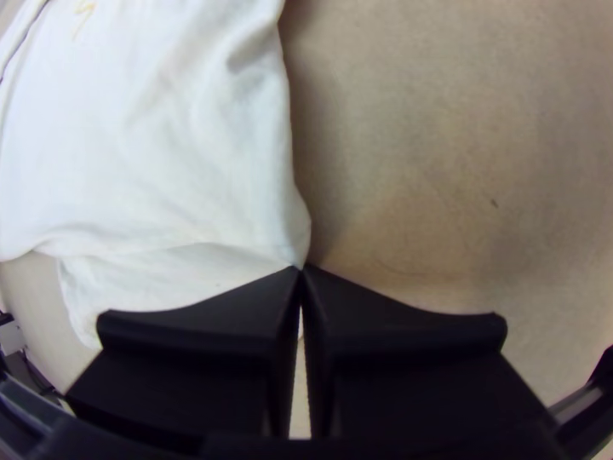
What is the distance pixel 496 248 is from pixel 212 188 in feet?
0.380

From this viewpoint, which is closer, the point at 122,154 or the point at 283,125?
the point at 283,125

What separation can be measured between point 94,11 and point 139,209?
16.0cm

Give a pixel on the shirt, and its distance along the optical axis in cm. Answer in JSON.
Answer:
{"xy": [150, 171], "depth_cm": 12.4}

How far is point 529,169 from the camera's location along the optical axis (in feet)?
0.276

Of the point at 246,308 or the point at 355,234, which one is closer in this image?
the point at 246,308

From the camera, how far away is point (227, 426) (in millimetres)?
30

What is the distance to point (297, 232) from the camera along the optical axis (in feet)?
0.358

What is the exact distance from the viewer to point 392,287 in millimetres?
109

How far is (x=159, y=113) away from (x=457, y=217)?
0.134 metres

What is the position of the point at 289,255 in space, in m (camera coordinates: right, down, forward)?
(-0.007, 0.010, 0.111)

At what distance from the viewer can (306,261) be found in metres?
0.114

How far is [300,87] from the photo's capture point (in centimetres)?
10.1

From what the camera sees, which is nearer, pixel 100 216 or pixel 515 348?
pixel 515 348

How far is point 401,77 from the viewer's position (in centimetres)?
9.1

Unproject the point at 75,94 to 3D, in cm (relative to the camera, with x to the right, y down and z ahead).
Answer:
(-16.2, -8.8, 13.9)

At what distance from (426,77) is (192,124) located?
0.096 meters

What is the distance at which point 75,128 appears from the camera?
143 mm
